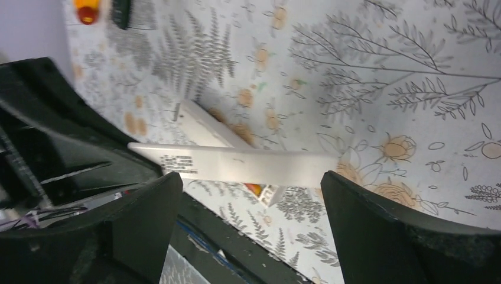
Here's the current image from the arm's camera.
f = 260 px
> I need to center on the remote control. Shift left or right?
Relative to the gripper, the remote control is on the left.
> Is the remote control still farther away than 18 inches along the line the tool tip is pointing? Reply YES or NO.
NO
